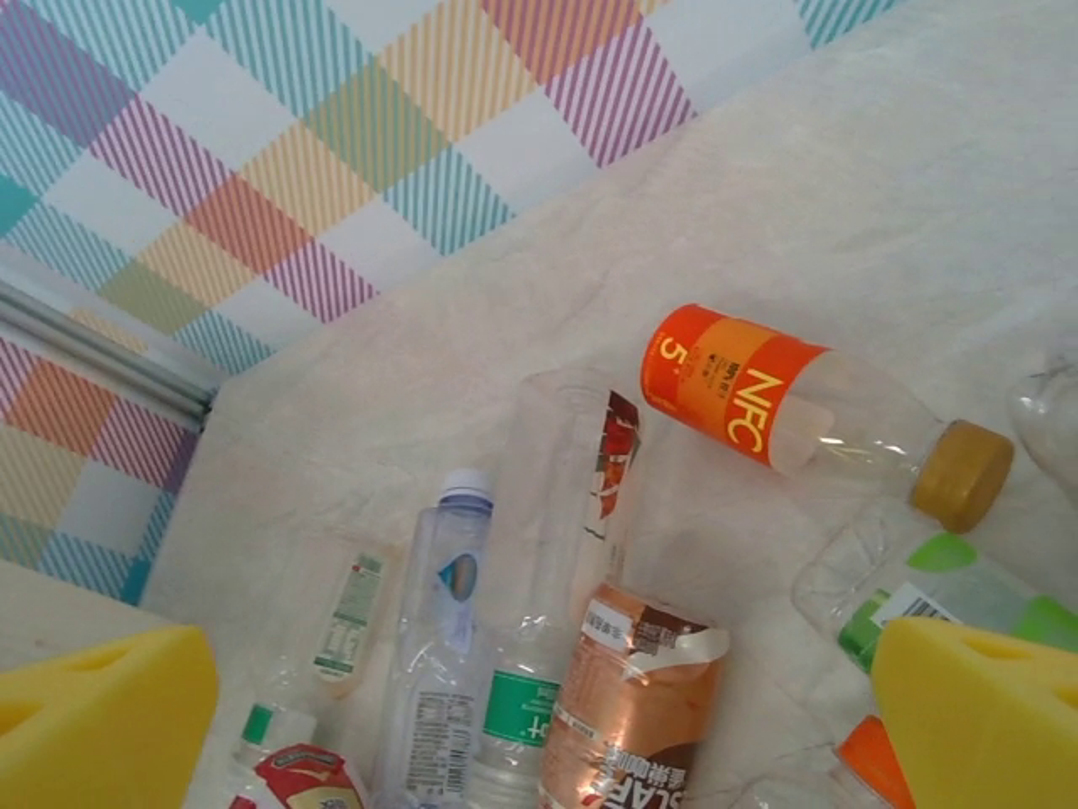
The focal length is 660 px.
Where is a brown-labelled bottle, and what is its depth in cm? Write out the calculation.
Pixel: (637, 700)
Edge pixels: (562, 692), (701, 736)
Size in pixels = sqrt((701 - 562)^2 + (736 - 692)^2) = 146 px
True size: about 5.5 cm
Depth = focal length * true size / size in pixels = 660 * 5.5 / 146 = 24.9 cm
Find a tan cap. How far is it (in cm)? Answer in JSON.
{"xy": [962, 476], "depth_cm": 22.9}
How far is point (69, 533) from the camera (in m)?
0.696
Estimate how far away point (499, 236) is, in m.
0.578
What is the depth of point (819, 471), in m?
0.304
